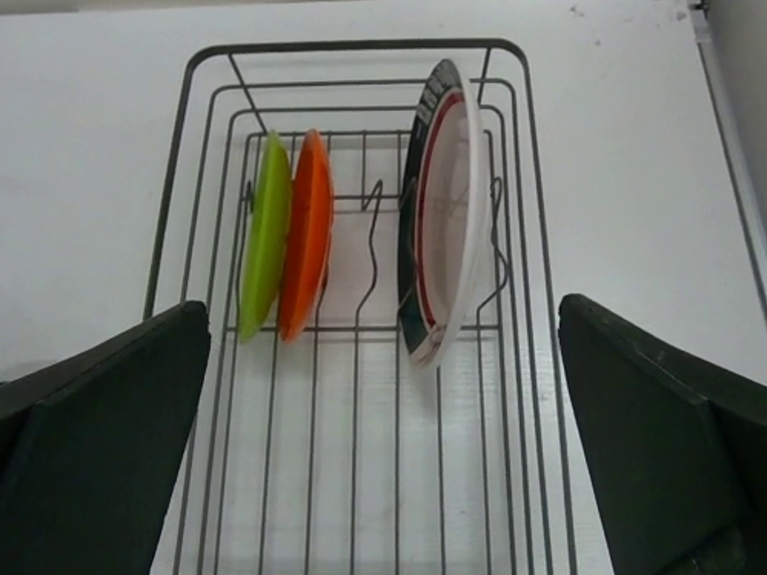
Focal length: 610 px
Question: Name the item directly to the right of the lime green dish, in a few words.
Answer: The orange dish

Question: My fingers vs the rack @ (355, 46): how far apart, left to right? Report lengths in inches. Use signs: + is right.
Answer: -1.1

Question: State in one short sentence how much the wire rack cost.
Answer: I can't tell the rack's price from a photo.

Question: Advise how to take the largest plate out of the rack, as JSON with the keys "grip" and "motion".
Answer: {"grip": "pinch the rim gently but firmly", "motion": "lift straight up out of the wires before moving sideways"}

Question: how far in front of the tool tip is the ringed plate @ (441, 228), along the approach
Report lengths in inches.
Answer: 8.0

